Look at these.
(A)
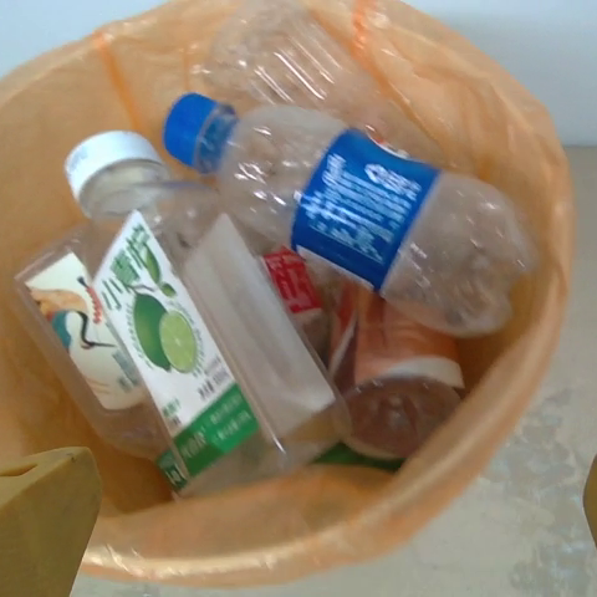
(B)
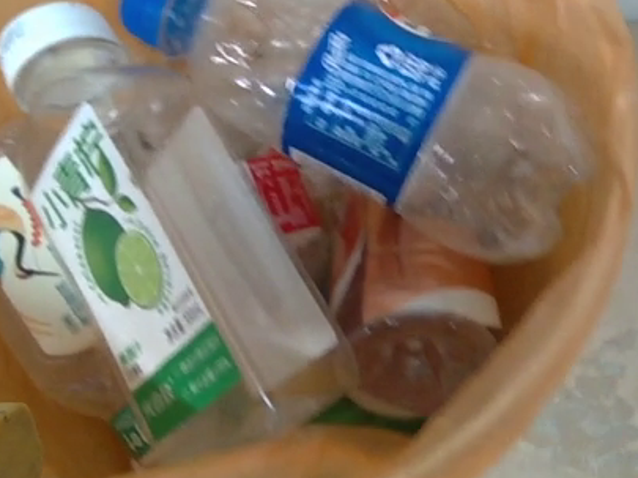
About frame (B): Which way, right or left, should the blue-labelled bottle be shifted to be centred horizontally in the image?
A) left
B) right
A)

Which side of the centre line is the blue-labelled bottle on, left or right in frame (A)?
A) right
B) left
A)

